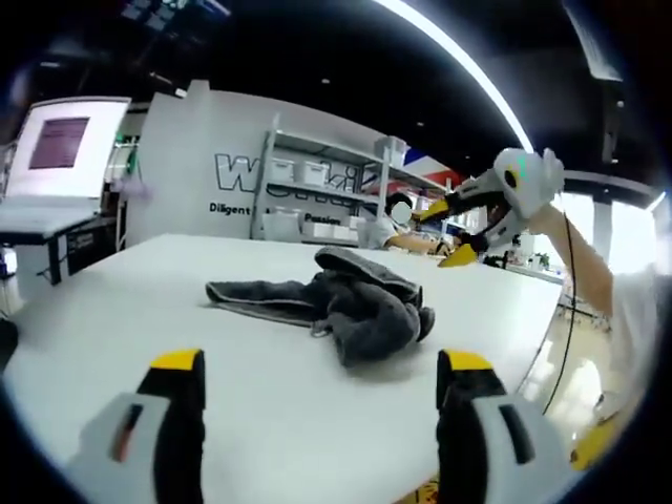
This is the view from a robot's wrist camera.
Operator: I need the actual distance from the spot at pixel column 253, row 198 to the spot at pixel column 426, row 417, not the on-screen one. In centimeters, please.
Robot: approx 283.8 cm
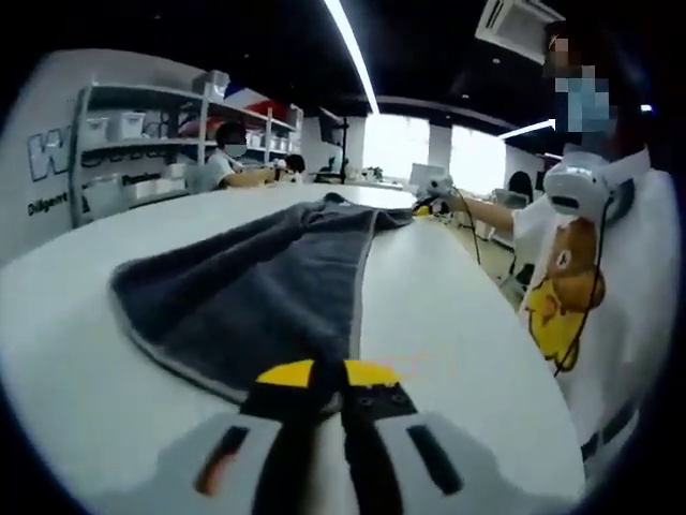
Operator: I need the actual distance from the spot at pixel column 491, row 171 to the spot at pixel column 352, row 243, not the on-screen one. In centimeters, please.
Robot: approx 673.3 cm
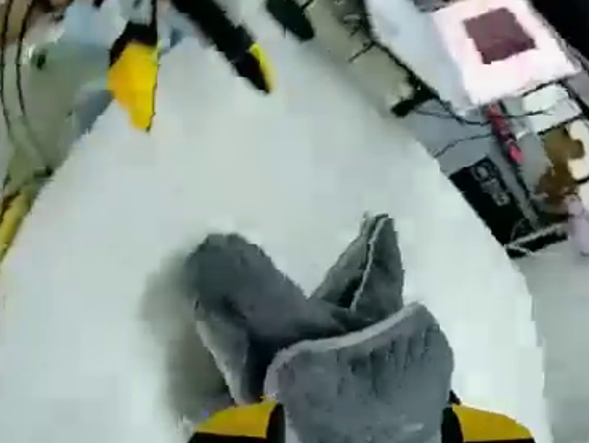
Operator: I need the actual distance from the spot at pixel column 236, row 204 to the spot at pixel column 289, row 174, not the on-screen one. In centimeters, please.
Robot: approx 8.1 cm
